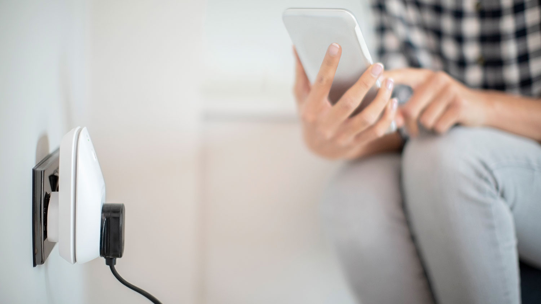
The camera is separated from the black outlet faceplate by 26.2 centimetres.
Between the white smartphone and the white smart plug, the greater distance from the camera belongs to the white smartphone.
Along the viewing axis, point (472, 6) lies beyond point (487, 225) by 16.8 centimetres.
